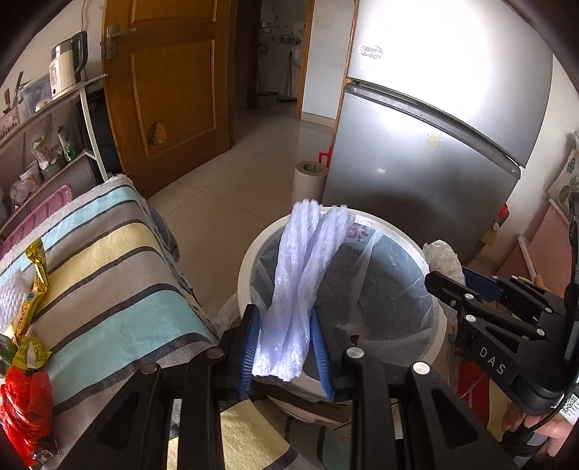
- the point at x=250, y=175 depth from viewpoint: 1.212 meters.
- the striped cloth located at x=109, y=275 depth from viewpoint: 0.153 meters.
- the point at x=181, y=255 depth from viewpoint: 0.799 meters.
- the point at x=115, y=348 depth from viewpoint: 0.114 meters.
